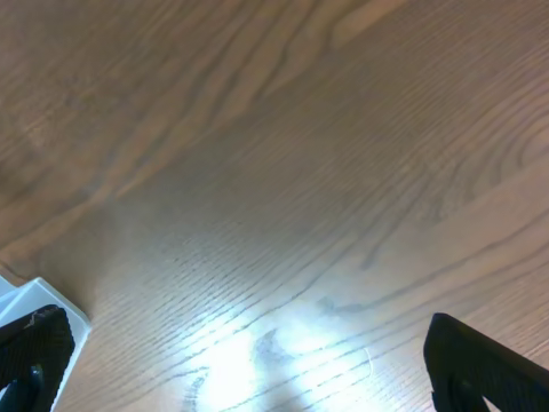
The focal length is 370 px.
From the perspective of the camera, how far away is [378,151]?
1.079 feet

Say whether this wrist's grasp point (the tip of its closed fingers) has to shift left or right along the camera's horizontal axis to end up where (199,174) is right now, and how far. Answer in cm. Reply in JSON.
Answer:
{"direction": "left", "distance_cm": 5.6}

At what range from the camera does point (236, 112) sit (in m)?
0.308

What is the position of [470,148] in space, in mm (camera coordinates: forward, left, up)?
(339, -171, 51)

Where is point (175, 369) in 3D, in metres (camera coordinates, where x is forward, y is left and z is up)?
(0.343, 0.094, -0.154)

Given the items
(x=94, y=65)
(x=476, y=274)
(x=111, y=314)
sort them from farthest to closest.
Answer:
(x=476, y=274), (x=111, y=314), (x=94, y=65)

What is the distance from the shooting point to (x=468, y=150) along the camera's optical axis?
339 millimetres

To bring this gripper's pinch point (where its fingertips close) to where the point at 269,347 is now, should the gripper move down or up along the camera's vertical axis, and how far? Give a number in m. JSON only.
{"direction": "down", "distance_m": 0.098}

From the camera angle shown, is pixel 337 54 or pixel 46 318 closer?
pixel 46 318

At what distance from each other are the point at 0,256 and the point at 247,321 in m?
0.227

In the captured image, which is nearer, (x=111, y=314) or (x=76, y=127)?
(x=76, y=127)

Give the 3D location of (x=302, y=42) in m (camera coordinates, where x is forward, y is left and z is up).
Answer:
(0.305, -0.022, 0.133)

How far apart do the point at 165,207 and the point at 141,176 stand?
0.109ft

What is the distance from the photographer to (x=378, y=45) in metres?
0.313

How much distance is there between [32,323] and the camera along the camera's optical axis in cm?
7.6

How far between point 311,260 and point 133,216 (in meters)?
0.163

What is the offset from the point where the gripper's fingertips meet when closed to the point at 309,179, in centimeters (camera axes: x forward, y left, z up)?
(23.1, -3.8, 5.8)

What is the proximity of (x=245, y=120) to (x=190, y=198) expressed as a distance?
0.081 metres

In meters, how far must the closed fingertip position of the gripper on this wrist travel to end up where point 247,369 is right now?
0.285

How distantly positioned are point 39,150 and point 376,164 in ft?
0.944

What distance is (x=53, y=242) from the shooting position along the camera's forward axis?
30.8 centimetres

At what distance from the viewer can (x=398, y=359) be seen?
1.210 feet

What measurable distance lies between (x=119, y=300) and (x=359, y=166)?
245 mm

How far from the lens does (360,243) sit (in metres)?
0.342

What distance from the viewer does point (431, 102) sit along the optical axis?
1.073ft

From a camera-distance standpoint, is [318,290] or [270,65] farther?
[318,290]

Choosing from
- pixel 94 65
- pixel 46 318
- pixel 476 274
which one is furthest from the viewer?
pixel 476 274
